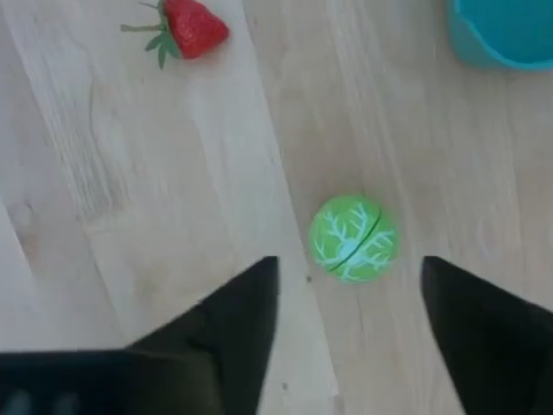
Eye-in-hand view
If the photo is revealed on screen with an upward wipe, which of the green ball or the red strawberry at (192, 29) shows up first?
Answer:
the green ball
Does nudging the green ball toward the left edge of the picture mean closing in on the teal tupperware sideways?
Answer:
no
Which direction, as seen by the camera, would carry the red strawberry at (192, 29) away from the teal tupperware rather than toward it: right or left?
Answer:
left
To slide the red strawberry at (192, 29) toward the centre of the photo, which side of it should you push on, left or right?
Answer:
left
